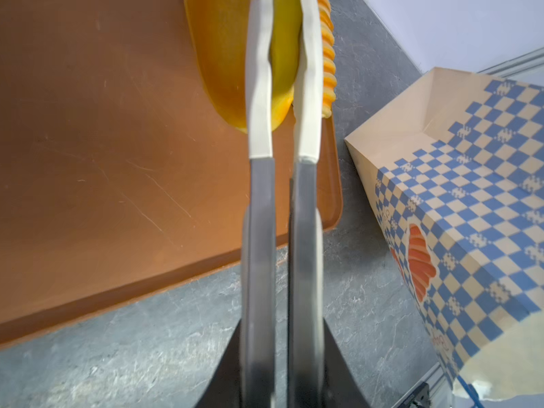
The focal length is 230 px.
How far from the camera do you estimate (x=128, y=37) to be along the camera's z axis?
0.179 m

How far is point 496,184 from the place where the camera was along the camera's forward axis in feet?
0.681

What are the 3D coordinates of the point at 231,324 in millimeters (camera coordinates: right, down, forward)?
(-40, 111, 230)

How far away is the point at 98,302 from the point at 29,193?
7.8cm

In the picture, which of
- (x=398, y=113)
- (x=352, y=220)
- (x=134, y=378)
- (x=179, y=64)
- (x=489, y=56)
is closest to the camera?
(x=134, y=378)

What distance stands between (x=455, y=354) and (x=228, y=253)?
21.4 cm

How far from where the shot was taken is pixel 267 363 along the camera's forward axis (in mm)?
62

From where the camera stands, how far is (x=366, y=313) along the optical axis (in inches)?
15.05

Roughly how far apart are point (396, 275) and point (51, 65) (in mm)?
545

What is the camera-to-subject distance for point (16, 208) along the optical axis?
141mm

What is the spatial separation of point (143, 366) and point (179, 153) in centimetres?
16.1

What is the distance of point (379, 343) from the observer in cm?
40.6

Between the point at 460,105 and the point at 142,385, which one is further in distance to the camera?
the point at 460,105

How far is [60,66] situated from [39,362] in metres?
0.178

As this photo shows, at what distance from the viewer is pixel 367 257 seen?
0.392m

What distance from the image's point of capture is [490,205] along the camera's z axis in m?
0.196

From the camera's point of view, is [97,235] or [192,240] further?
[192,240]

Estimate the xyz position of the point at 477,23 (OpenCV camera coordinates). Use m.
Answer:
(0.462, -0.378, 0.498)

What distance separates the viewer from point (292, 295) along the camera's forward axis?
67 millimetres

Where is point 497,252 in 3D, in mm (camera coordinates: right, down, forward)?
(170, 34, 170)

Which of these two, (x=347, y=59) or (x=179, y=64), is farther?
(x=347, y=59)

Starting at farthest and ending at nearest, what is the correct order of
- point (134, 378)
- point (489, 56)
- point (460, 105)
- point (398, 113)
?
1. point (489, 56)
2. point (398, 113)
3. point (460, 105)
4. point (134, 378)

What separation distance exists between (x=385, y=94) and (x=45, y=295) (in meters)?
0.554
